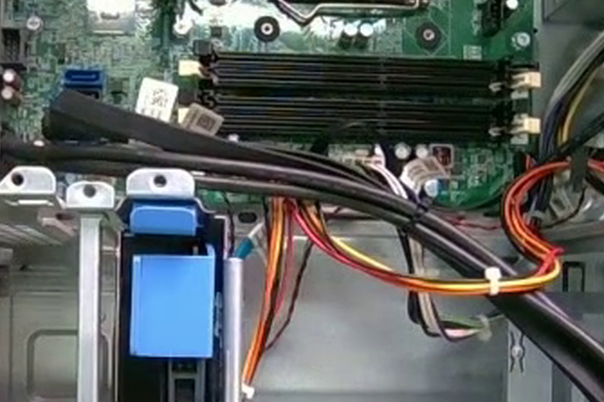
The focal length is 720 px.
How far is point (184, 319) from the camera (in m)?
0.181
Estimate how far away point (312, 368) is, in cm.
33.9
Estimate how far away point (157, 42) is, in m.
0.320
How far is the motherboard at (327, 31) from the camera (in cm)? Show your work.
Actual span ~ 24.1 cm
Edges: (1, 28), (533, 34)
Span in the image = sqrt((533 - 1)**2 + (34 - 28)**2) = 532 px
Distance = focal length * actual span / span in the image = 720 * 24.1 / 532 = 32.6 cm
